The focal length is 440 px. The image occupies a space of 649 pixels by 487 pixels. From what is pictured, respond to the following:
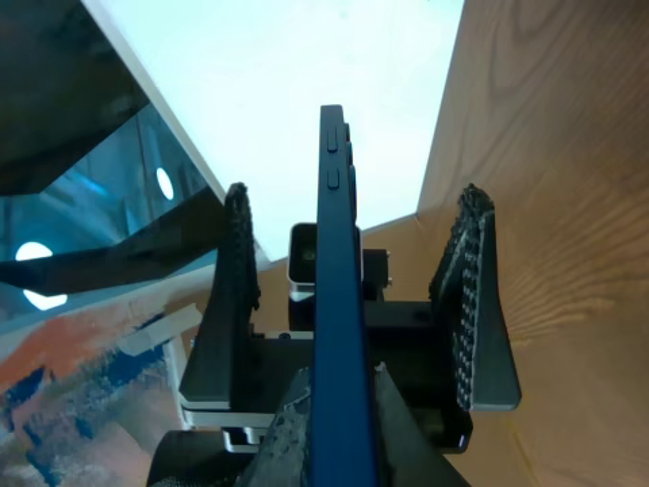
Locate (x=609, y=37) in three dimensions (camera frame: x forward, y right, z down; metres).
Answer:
(0.307, 0.203, -0.147)

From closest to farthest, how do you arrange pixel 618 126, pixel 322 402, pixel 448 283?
pixel 322 402, pixel 448 283, pixel 618 126

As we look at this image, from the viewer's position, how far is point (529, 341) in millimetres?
617

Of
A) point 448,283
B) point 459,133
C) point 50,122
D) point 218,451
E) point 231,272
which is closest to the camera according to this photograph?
point 231,272

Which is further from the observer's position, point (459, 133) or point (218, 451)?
point (459, 133)

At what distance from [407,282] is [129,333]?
589 mm

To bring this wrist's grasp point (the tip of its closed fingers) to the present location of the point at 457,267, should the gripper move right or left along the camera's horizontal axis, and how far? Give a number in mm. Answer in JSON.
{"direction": "right", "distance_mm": 53}

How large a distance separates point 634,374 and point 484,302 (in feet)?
1.19

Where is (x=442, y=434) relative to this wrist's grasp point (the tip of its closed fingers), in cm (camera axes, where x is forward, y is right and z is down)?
(7.9, 4.6, 4.2)

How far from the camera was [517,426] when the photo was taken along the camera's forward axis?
2.600ft

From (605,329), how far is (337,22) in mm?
414

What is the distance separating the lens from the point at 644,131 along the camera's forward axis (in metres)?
0.30

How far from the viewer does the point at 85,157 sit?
60.0cm

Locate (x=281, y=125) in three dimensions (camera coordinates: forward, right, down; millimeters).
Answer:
(585, -56, -158)

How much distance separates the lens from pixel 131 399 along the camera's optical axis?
0.85 m

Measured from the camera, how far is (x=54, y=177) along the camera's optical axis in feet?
2.04

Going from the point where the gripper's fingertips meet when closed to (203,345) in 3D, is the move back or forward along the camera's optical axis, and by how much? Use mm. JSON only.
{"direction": "forward", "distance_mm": 59}

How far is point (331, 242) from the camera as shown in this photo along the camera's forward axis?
0.11m

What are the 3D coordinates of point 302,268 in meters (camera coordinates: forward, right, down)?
(0.240, -0.012, 0.014)

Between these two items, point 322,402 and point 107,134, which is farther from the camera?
point 107,134

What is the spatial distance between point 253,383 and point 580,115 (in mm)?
349

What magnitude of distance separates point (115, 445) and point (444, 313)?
0.84 m

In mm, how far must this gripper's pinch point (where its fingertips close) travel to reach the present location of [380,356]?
115

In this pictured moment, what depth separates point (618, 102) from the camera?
31.8 centimetres

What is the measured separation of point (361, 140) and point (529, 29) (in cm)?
31.1

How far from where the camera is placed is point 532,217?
1.622 ft
